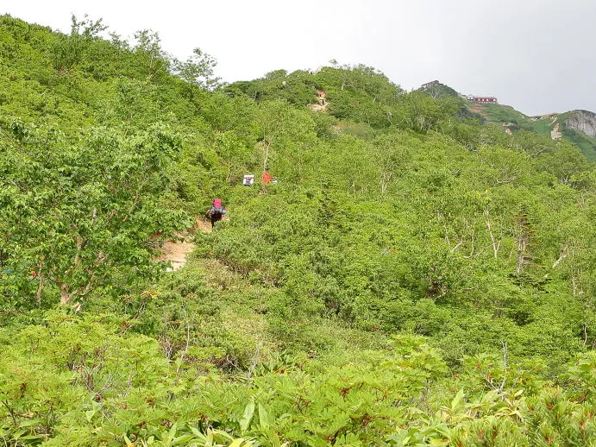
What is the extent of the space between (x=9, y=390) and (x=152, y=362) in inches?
47.3

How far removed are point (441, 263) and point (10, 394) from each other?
16.7 m

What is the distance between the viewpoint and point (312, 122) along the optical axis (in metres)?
38.7

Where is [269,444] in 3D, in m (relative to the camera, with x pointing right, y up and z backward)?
(-0.16, -1.21, -2.69)

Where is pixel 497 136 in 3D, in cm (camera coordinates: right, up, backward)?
(2380, 1029, -6189)

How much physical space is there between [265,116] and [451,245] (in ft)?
47.3

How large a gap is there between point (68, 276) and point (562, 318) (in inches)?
662

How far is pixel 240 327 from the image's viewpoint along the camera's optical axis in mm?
12554

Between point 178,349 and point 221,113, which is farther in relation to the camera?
point 221,113

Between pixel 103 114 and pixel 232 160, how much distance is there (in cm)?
819

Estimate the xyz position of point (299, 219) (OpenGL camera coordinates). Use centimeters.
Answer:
(6, 13, -1976)

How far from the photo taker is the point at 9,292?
847 cm

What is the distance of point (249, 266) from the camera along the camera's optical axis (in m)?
17.2

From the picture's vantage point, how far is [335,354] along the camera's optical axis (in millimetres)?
10315

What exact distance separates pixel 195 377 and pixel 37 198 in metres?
5.48

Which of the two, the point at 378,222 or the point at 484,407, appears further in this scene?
the point at 378,222

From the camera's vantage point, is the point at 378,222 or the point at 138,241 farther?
the point at 378,222

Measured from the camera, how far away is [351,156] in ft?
99.9

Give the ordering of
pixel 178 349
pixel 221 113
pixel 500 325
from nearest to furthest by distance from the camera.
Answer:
1. pixel 178 349
2. pixel 500 325
3. pixel 221 113

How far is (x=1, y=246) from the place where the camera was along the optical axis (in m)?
8.90

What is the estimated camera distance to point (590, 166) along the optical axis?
5457cm

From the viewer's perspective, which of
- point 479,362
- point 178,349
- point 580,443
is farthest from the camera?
point 178,349

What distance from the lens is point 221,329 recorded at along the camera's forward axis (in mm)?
10978
